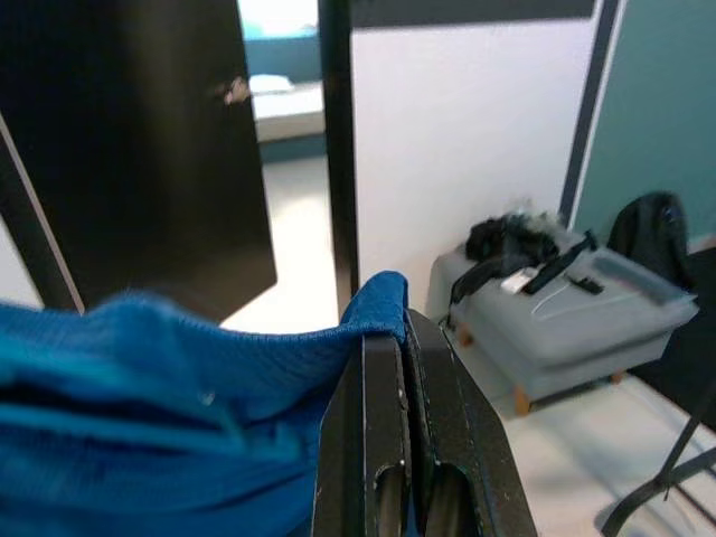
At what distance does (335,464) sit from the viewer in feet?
0.213

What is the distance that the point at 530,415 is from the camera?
1.183m

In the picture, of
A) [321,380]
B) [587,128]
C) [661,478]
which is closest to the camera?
[321,380]

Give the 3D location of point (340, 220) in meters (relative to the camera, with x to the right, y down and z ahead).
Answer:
(-0.052, -0.112, 1.241)

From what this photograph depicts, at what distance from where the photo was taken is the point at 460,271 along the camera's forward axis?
1.253 metres

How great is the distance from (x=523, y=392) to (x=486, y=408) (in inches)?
44.76

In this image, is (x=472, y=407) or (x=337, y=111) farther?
(x=337, y=111)

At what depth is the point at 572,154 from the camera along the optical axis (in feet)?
4.409

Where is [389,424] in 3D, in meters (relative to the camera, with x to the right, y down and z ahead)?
(0.005, 0.025, 0.069)

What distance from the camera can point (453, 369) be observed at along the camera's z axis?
0.081 m

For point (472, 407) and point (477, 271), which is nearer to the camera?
point (472, 407)

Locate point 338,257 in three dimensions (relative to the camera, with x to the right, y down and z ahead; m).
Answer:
(-0.062, -0.011, 1.319)

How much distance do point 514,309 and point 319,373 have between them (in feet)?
3.478

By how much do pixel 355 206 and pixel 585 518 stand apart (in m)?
0.887

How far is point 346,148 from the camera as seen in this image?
1111 mm

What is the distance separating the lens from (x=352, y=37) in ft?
3.307

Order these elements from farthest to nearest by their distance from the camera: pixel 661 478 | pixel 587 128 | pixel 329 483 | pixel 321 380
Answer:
pixel 587 128 > pixel 661 478 > pixel 321 380 > pixel 329 483

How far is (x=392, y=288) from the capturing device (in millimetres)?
106

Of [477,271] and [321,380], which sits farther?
[477,271]

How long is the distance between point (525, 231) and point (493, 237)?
8.1 cm

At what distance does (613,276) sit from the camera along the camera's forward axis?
115.0 cm

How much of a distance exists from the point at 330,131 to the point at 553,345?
739mm

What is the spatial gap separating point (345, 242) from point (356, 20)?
0.543 metres
